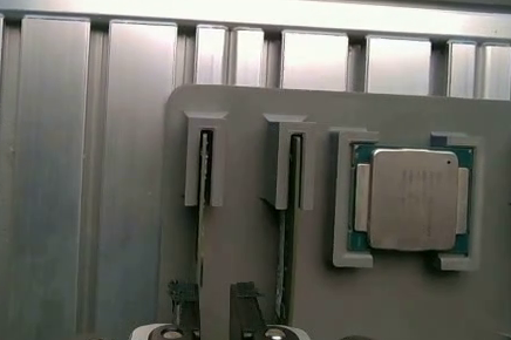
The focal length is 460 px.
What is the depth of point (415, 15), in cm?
21.5
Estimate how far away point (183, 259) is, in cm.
20.5
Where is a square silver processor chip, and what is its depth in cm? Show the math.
Position in the image: (413, 182)
Edges: (411, 250), (414, 150)
Size in pixels = √((414 - 411)² + (250 - 150)²) = 100 px
True size ≈ 4.3 cm
Distance = focal length × true size / size in pixels = 460 × 4.3 / 100 = 19.8 cm
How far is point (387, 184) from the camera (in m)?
0.194
